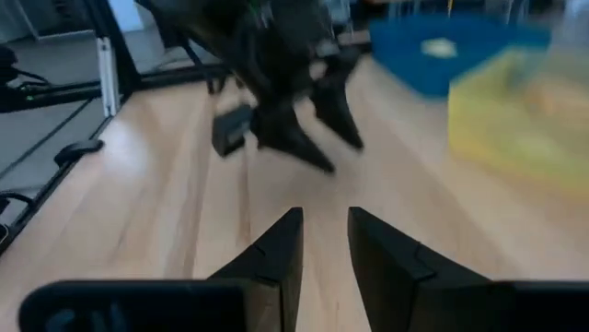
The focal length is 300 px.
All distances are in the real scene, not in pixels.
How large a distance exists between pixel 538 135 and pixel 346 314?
0.229 metres

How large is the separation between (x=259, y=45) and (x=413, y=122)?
0.738 ft

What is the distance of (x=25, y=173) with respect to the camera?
39.8 cm

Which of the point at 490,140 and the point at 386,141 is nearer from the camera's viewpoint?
the point at 490,140

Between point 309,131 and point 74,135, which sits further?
point 74,135

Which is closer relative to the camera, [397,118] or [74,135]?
[397,118]

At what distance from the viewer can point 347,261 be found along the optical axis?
8.96 inches

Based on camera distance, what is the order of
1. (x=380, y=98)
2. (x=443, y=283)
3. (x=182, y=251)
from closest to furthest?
(x=443, y=283)
(x=182, y=251)
(x=380, y=98)

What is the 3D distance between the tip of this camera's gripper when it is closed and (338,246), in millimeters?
140

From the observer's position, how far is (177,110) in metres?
0.516

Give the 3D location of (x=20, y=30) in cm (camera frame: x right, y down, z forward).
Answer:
(-322.5, -158.9, 343.4)

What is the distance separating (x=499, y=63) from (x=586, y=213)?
21.2 centimetres

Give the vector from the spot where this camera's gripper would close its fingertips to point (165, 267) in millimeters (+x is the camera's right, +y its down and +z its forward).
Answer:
(-119, 64, 134)

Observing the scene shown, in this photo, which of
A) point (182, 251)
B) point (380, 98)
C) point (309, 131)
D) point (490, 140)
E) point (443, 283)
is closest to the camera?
point (443, 283)

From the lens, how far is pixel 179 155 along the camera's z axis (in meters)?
0.388

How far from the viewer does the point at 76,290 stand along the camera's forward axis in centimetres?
3.4

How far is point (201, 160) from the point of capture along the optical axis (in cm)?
37.1

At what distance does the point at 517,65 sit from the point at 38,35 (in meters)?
4.807

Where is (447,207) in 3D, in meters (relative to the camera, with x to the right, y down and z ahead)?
(0.133, 0.035, 0.259)

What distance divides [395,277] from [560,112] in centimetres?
40.2

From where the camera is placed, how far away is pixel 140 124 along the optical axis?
48.5 centimetres

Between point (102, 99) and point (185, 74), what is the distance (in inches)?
6.80

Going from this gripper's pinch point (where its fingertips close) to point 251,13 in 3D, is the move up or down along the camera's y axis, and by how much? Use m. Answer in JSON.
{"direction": "up", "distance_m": 0.154}

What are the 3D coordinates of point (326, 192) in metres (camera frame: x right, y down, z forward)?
(0.030, 0.025, 0.295)

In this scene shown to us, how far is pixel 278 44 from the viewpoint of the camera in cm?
25.7

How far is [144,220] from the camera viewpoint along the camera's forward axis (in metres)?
0.292

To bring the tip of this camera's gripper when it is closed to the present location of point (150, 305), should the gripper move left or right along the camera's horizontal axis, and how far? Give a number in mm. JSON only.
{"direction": "left", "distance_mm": 28}
